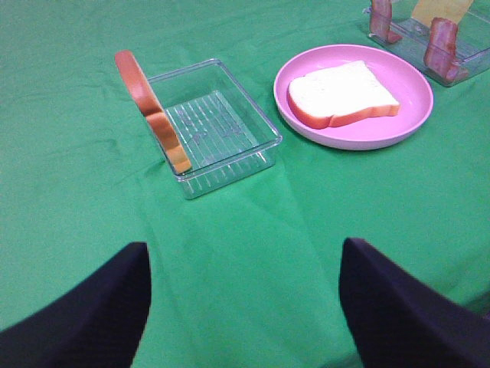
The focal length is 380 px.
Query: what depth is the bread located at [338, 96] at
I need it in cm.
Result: ~51.8 cm
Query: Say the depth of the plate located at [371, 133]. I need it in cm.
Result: ~49.6 cm
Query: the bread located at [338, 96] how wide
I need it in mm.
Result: ~133 mm
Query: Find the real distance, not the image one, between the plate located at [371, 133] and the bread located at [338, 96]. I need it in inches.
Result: ~2.7 in
